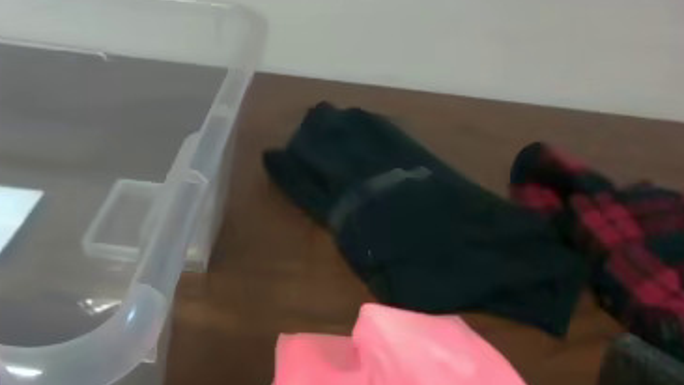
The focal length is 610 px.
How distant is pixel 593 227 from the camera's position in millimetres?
384

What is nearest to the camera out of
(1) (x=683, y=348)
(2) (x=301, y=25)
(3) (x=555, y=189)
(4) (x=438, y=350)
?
(4) (x=438, y=350)

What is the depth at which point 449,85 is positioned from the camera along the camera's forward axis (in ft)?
2.063

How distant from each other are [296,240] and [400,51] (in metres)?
0.289

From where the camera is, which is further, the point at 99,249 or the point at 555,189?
the point at 555,189

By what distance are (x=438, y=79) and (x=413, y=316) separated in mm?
379

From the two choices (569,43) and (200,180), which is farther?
(569,43)

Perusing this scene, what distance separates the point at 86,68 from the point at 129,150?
0.202 ft

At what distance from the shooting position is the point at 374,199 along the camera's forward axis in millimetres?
384

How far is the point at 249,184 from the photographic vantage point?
438mm

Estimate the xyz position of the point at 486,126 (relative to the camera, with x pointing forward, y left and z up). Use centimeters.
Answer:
(57.4, -13.4, 6.2)

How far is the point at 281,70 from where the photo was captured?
2.009 feet

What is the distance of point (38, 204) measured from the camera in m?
0.370

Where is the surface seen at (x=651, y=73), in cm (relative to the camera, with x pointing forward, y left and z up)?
(63.2, -31.3, 12.1)

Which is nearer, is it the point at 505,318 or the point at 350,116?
the point at 505,318

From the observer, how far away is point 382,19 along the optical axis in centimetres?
59.0

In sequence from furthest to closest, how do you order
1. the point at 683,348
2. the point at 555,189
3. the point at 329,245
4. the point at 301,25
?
the point at 301,25 > the point at 555,189 > the point at 329,245 > the point at 683,348

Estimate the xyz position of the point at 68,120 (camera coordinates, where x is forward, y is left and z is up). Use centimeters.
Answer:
(37.9, 17.8, 4.7)

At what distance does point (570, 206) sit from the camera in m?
0.407

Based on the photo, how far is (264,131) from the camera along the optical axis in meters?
0.506

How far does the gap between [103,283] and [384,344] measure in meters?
0.159

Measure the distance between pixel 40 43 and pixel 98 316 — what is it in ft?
0.560

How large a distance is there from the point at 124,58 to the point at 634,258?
32.1cm
